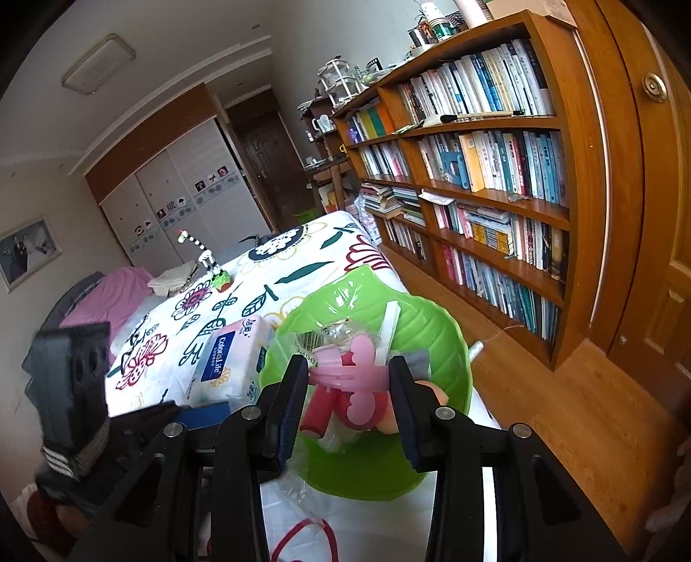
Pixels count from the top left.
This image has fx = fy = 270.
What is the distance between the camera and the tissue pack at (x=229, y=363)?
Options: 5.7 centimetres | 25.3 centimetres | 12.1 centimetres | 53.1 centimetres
25.3 centimetres
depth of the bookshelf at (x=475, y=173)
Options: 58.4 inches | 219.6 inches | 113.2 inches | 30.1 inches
30.1 inches
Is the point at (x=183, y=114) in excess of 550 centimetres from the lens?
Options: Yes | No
No
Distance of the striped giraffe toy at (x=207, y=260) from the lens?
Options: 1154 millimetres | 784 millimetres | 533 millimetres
533 millimetres
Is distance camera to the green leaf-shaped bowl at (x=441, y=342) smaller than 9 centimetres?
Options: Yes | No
No
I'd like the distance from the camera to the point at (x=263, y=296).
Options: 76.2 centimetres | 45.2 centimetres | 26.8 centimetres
45.2 centimetres
